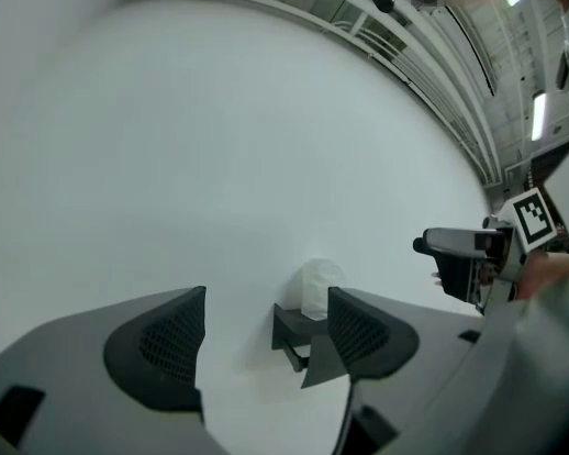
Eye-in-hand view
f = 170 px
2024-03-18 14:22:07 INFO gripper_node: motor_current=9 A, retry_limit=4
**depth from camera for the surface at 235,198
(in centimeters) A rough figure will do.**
29 centimetres

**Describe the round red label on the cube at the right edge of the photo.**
It's a square black-and-white marker.

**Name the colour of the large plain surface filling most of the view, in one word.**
White

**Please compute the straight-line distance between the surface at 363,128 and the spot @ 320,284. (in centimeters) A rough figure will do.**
55 centimetres

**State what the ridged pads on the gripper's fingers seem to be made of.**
Black rubber or plastic

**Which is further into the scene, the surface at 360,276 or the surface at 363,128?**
The surface at 363,128

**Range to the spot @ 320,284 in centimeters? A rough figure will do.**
27 centimetres

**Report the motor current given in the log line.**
The motor current is 9 A.

